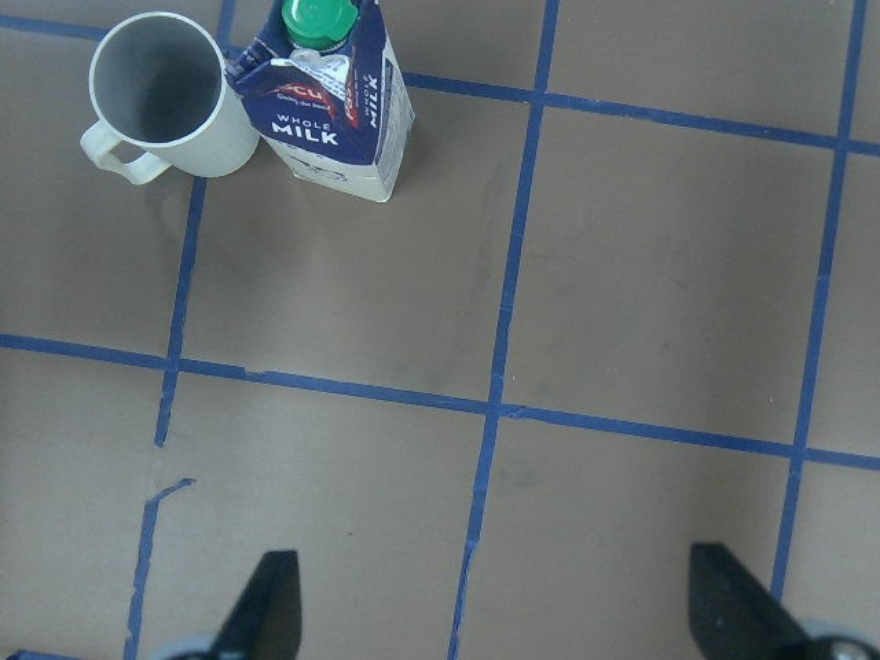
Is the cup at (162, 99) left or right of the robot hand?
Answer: left
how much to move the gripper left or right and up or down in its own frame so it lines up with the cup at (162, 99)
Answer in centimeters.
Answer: 21.5 cm to the left and 19.0 cm up
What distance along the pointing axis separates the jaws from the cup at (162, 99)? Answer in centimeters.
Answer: 32.3 cm
